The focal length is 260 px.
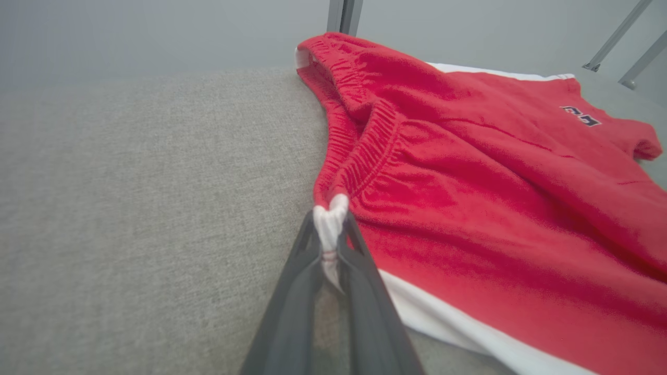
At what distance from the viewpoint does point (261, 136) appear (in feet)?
0.504

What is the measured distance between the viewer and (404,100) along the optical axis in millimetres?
145

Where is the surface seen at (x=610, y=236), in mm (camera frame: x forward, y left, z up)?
(109, -124, -24)

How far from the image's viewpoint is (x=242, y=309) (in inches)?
3.45

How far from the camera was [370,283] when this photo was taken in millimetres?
67

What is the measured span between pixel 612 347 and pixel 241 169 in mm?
171

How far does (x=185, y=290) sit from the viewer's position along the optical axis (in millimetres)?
90

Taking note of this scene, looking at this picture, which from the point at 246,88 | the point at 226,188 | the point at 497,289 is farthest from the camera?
the point at 246,88

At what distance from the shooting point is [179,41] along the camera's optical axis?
1.323 ft

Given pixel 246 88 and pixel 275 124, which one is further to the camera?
pixel 246 88

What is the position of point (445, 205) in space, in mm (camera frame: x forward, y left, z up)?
(112, -49, -10)

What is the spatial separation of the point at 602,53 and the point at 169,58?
1.256 m

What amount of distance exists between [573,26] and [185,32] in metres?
1.000

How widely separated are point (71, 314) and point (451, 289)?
0.130 metres

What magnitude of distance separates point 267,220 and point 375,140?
61mm

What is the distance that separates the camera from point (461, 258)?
10.0 cm

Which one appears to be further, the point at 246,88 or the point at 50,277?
the point at 246,88

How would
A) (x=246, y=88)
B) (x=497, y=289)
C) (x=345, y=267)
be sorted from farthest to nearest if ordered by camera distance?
1. (x=246, y=88)
2. (x=497, y=289)
3. (x=345, y=267)

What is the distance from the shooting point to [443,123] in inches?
5.35

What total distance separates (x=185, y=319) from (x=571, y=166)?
0.176m

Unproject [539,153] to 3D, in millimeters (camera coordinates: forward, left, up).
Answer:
(124, -102, 14)

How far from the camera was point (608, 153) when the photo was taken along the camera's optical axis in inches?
6.20

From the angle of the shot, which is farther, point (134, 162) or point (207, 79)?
point (207, 79)
